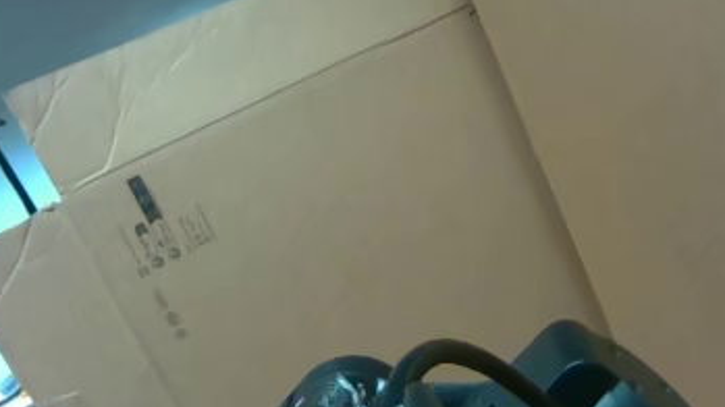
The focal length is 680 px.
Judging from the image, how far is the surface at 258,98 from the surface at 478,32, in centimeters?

39.8 cm

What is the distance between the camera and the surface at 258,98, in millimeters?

1043 mm

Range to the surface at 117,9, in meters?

4.474 m

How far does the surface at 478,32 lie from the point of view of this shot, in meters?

1.144 m

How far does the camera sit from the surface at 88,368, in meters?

0.943 m

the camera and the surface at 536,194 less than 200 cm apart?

Yes

